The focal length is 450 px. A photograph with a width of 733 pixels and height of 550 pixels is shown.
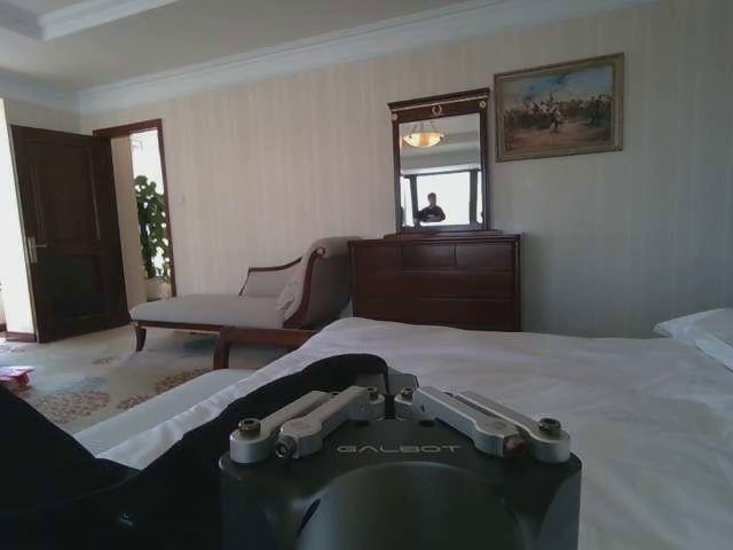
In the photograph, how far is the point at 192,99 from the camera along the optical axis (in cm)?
413.2

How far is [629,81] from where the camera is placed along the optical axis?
2852mm

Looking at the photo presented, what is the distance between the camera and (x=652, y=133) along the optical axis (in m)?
2.840

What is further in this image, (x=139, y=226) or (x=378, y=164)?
(x=139, y=226)

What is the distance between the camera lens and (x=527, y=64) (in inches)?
120.52

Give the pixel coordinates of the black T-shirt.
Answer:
[310,384]

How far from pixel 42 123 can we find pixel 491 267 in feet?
14.584

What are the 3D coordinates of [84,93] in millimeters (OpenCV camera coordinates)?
(-2875, -1921, 4618)

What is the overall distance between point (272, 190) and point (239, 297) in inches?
38.19

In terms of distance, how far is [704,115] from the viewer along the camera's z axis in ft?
8.944

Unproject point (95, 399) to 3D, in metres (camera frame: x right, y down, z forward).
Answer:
(-1.603, 0.732, 2.688)

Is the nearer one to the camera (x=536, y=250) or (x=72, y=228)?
(x=536, y=250)

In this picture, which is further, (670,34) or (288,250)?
(288,250)

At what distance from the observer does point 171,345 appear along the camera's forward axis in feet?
12.804

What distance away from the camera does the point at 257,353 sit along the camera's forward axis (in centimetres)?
344.1

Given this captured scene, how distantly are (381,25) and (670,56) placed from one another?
1.929 m

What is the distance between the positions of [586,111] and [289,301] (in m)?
2.408

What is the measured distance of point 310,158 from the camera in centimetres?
375.5
